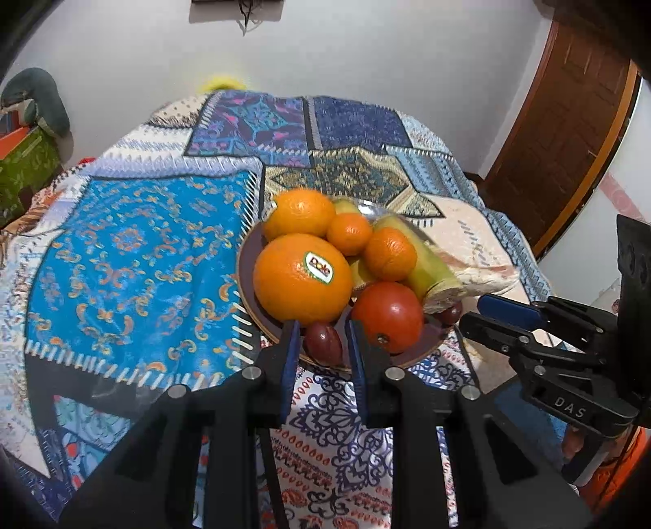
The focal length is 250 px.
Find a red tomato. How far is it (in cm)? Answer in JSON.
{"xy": [386, 315], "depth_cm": 14.6}
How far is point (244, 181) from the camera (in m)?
0.275
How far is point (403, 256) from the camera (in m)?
0.159
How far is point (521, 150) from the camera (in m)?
1.382
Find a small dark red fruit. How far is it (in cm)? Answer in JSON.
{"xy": [324, 344], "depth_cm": 13.9}
